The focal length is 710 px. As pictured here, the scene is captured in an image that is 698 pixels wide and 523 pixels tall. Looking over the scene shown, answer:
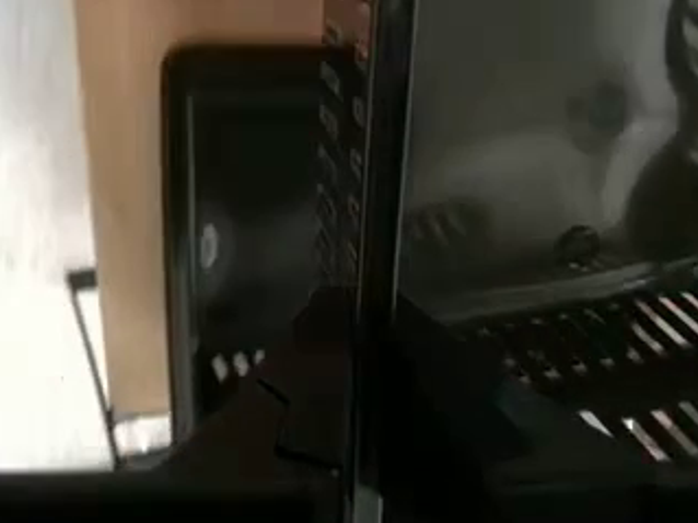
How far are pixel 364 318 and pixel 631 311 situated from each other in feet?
0.484

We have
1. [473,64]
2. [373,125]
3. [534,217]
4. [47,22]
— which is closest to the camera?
[373,125]

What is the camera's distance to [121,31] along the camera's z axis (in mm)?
208

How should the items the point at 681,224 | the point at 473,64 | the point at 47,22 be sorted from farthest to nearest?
the point at 47,22 → the point at 681,224 → the point at 473,64

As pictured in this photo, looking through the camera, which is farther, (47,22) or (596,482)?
(47,22)

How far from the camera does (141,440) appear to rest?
248 mm

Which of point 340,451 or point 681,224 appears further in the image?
point 681,224

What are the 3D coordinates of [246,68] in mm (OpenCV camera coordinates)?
(-31, -58, 211)

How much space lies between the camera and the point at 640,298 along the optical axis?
222 millimetres

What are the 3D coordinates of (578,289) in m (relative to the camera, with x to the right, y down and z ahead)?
(0.067, 0.008, 0.217)

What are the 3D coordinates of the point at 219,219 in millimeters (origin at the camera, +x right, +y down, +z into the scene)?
(-39, -13, 215)

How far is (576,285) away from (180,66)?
134mm

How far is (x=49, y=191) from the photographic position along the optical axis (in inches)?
13.75

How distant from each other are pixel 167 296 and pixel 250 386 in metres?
0.156

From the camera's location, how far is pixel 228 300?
22.2 centimetres

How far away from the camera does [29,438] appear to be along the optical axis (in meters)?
0.379

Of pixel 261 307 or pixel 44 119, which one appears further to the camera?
pixel 44 119

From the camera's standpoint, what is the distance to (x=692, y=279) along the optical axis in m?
0.234

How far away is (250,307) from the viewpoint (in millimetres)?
225

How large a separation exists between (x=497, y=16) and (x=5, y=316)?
292mm

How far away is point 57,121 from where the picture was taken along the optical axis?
0.342 metres

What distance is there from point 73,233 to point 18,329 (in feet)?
0.187

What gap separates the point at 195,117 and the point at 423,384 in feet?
0.500
